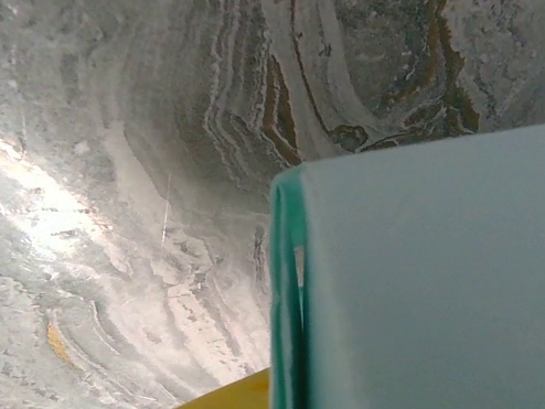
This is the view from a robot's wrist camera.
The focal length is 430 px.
Of point x=252, y=226 and the grey-veined marble table @ x=108, y=179, the one in front from the camera's view is the grey-veined marble table @ x=108, y=179.
Along the camera's viewing axis, point x=373, y=121 is 0.101 meters out.
The estimated depth of point x=308, y=65 from the camera is 0.087 meters.
